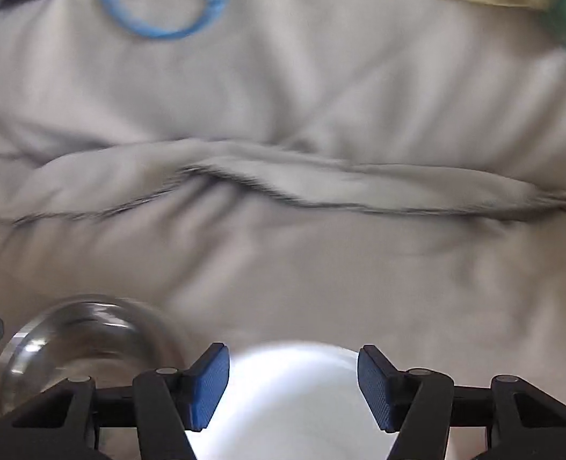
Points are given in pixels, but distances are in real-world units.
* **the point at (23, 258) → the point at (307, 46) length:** 0.433 m
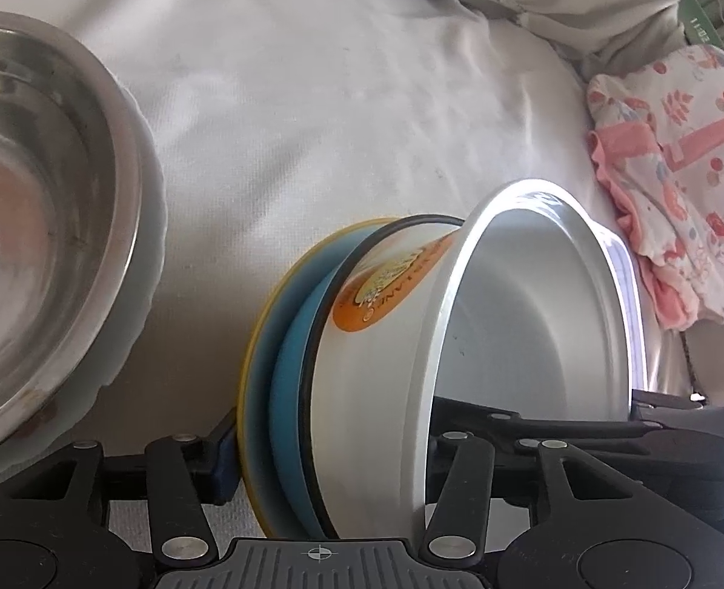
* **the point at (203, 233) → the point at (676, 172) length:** 0.642 m
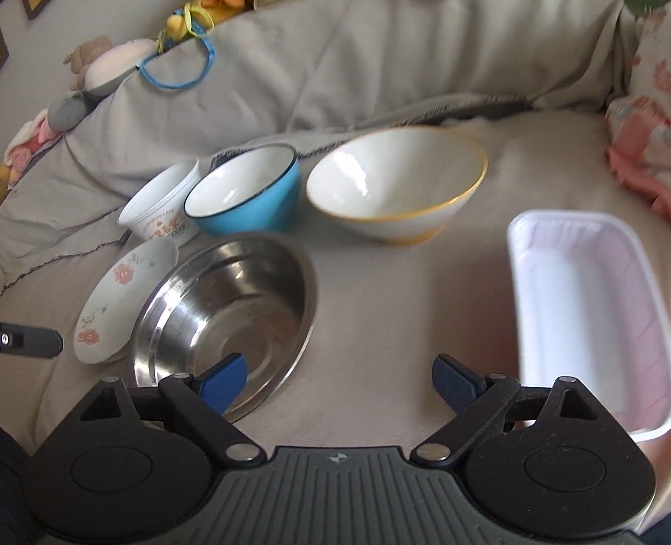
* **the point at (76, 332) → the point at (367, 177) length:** 0.396 m
